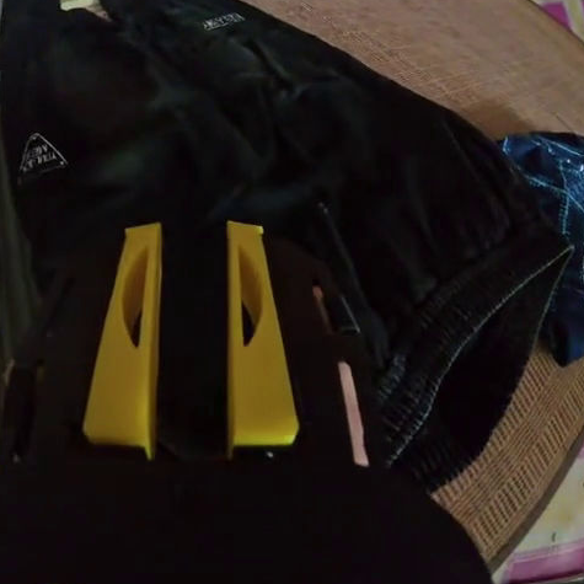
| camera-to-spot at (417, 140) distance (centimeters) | 40.0 |
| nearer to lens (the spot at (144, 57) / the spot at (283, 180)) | spot at (283, 180) |
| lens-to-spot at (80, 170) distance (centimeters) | 28.9 |
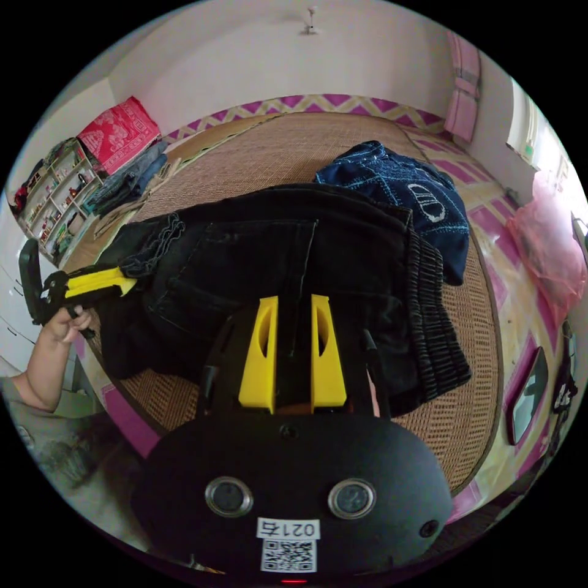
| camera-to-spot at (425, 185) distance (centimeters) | 22.2 |
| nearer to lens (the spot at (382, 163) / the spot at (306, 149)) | spot at (382, 163) |
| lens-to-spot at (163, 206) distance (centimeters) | 39.0 |
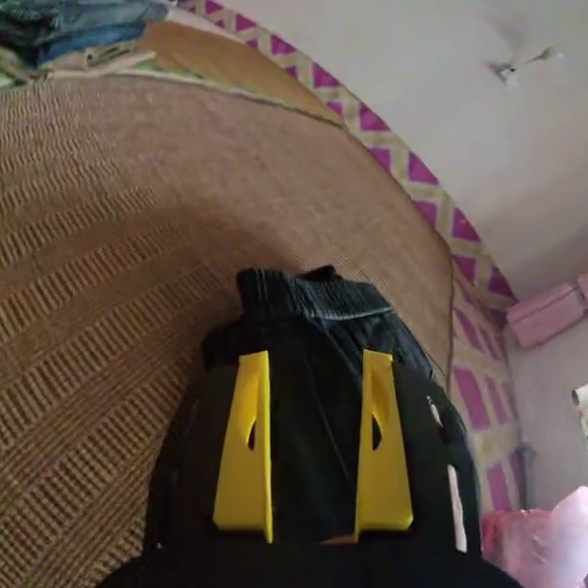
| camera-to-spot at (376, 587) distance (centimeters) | 3.1 |
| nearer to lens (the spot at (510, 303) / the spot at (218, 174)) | spot at (218, 174) |
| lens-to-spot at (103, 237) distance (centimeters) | 27.4 |
